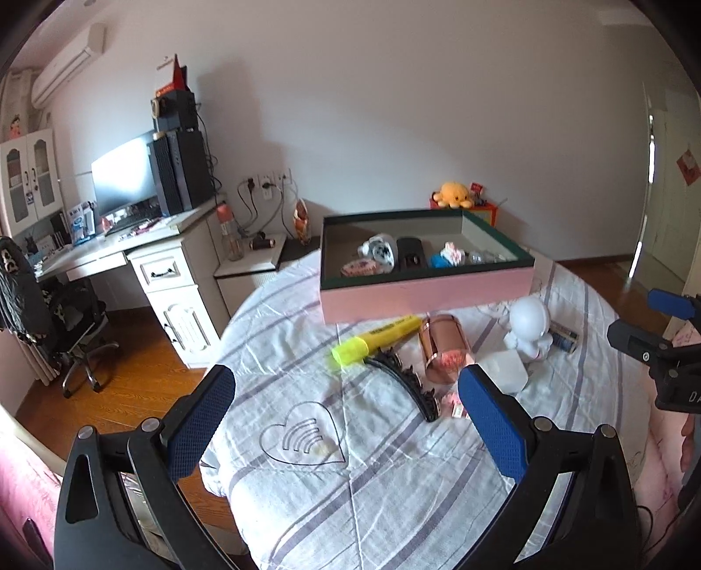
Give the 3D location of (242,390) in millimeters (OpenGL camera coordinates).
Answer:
(-97, -97, -234)

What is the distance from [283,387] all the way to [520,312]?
0.234m

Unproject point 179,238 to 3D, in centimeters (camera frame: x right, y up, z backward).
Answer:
(-61.9, 19.0, -86.9)

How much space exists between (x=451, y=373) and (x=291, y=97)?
138.4cm

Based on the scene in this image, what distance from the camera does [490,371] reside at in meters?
0.203

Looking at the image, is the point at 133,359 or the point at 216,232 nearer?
the point at 216,232

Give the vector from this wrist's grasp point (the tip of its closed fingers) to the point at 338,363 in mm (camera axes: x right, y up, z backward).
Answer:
(-5, -38, -129)

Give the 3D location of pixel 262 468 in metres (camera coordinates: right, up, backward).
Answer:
(-0.062, -0.137, -0.167)

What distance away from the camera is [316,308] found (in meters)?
0.342

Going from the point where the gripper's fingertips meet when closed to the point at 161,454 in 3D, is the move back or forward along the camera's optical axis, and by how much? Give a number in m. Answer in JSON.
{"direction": "back", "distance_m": 0.077}

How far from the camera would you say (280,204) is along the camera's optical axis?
1.350 metres

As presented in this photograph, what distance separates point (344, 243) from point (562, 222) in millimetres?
1958

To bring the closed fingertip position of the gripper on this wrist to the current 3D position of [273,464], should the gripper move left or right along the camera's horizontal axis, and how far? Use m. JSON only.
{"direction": "left", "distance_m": 0.053}

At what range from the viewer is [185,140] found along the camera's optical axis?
0.897 meters

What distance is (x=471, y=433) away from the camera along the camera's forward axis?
174mm

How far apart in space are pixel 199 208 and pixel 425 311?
42.74 inches

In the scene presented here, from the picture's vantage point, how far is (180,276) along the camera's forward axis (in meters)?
0.932

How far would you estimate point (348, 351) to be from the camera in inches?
10.21

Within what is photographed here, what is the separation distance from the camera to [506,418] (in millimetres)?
67

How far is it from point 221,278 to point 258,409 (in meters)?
1.039

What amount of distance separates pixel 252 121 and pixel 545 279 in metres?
1.382

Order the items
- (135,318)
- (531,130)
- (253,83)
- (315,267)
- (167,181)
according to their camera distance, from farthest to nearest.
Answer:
(135,318)
(531,130)
(253,83)
(167,181)
(315,267)

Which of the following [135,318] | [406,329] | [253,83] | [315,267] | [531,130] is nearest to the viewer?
[406,329]

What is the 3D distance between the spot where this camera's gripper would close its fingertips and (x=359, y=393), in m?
0.112

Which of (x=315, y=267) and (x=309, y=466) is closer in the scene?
(x=309, y=466)

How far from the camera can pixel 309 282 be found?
399 millimetres

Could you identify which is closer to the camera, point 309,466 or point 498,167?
point 309,466
